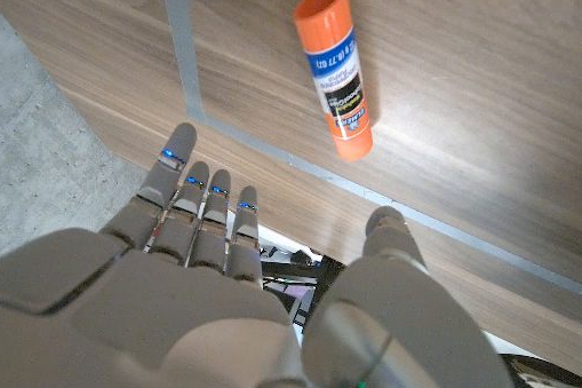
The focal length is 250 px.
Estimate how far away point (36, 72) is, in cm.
32.9
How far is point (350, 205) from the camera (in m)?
0.303
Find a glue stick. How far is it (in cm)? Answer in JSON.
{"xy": [336, 76], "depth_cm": 14.0}
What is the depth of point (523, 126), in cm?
14.8
